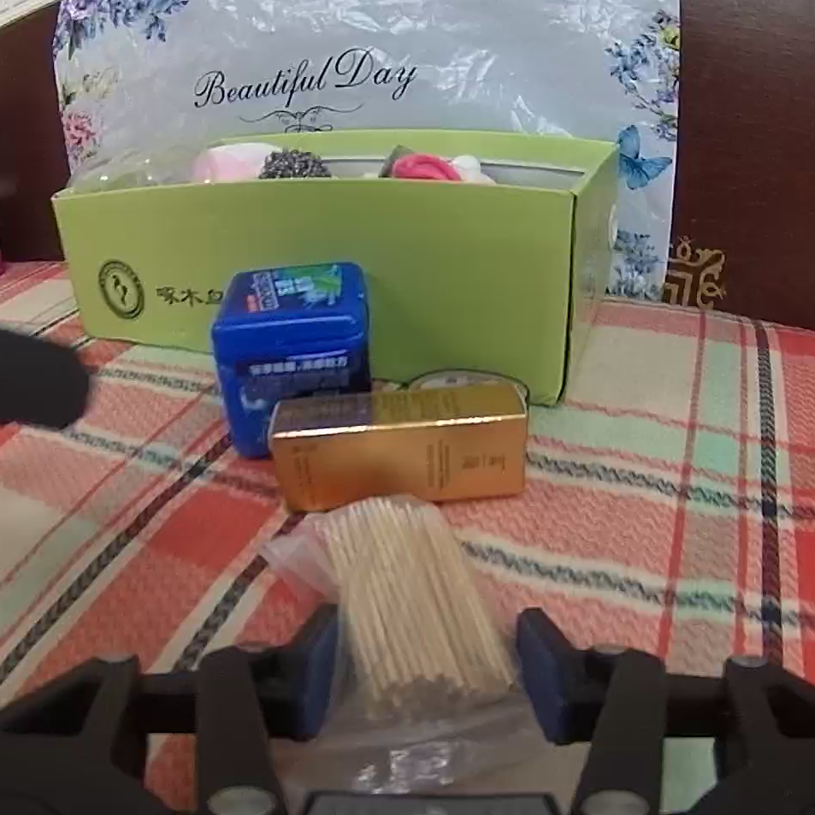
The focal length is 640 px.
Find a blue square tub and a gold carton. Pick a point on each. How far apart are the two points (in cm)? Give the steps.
Blue square tub: at (298, 339), depth ≈ 20.6 cm
Gold carton: at (400, 446), depth ≈ 19.8 cm
Gap in the image plane ≈ 5.0 cm
Depth gap = 20.6 − 19.8 = 0.8 cm
Straight-line distance = √(gap in the image plane² + depth gap²) = √(5.0² + 0.8²) = 5.1 cm
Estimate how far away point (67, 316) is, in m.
0.364
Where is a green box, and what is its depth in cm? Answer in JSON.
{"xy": [333, 254], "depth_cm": 24.3}
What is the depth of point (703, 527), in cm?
19.8
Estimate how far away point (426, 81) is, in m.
0.332
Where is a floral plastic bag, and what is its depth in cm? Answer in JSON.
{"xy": [358, 41], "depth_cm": 32.8}
